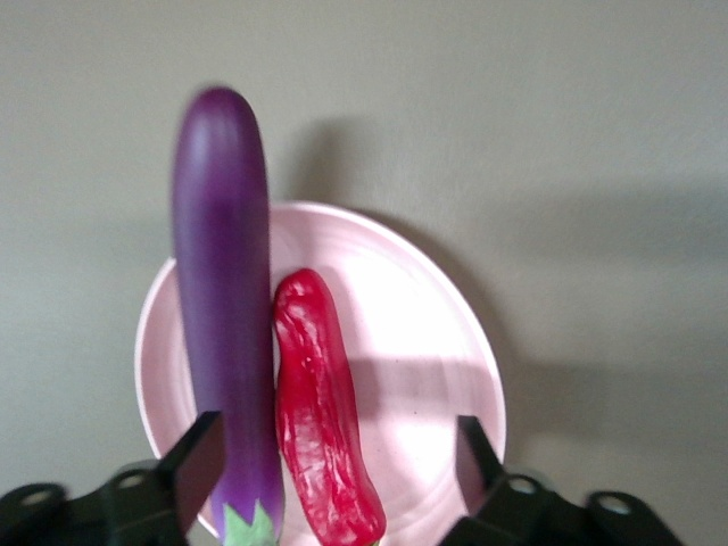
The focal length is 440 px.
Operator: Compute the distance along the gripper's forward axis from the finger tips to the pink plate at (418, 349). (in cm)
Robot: 4.9
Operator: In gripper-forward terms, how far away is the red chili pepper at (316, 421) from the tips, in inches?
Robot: 1.5
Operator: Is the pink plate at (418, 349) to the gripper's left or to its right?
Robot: right
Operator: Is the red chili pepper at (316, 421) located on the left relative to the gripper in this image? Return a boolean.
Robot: True
